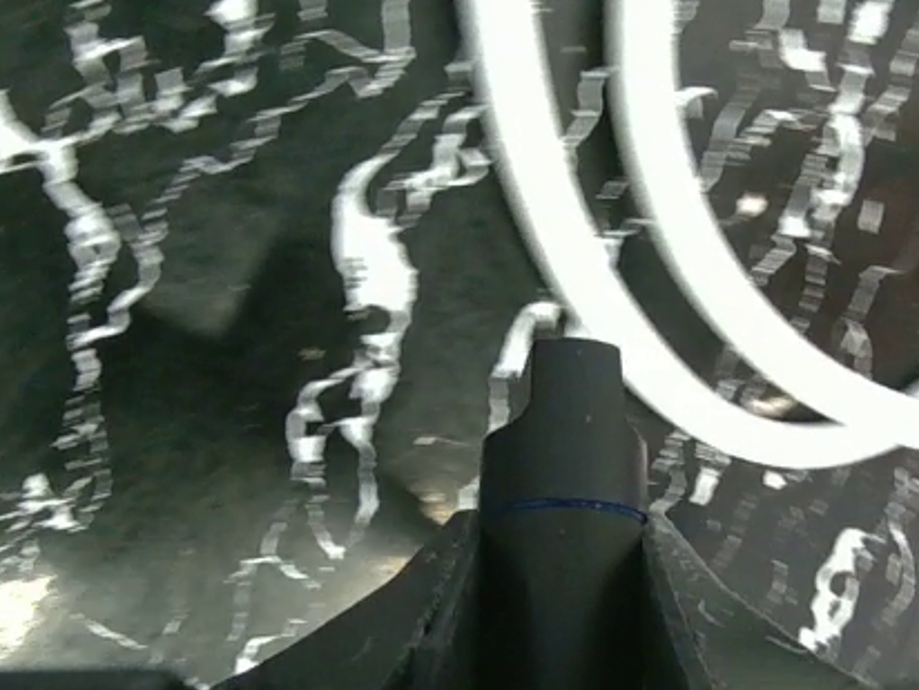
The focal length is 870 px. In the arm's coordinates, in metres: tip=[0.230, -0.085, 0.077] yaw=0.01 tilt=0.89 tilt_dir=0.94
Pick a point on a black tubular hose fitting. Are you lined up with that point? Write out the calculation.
Black tubular hose fitting: at (563, 470)
Where the gripper would land, going straight down: (385, 455)
Offset right in the image ≈ -0.014 m, after correcting for the viewing angle (in raw pixels, the point is right of the landing spot)
Offset up in the image ≈ 0.017 m
Image right, in the arm's axes = (cos(yaw), sin(yaw)) = (cos(0.01), sin(0.01)) = (1.000, 0.010)
Image up, in the arm's axes = (-sin(yaw), cos(yaw)) = (-0.010, 1.000)
Move = offset right × image right + offset up × image up = -0.014 × (1.000, 0.010) + 0.017 × (-0.010, 1.000) = (-0.014, 0.017) m
New position = tip + move = (0.230, -0.085) + (-0.014, 0.017) = (0.216, -0.068) m
Length of the move = √((-0.014)² + 0.017²) = 0.022 m
Lined up (within 0.02 m)? 0.022 ≥ 0.02, so no
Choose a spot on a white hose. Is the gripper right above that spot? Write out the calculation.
White hose: at (882, 418)
Where the gripper would land, going straight down: (385, 455)
Offset right in the image ≈ 0.130 m
Offset up in the image ≈ 0.002 m
Image right, in the arm's axes = (cos(yaw), sin(yaw)) = (cos(0.01), sin(0.01)) = (1.000, 0.010)
Image up, in the arm's axes = (-sin(yaw), cos(yaw)) = (-0.010, 1.000)
Move = offset right × image right + offset up × image up = 0.130 × (1.000, 0.010) + 0.002 × (-0.010, 1.000) = (0.130, 0.003) m
New position = tip + move = (0.230, -0.085) + (0.130, 0.003) = (0.360, -0.082) m
Length of the move = √(0.130² + 0.003²) = 0.130 m
Lined up (within 0.02 m)? 0.130 ≥ 0.02, so no
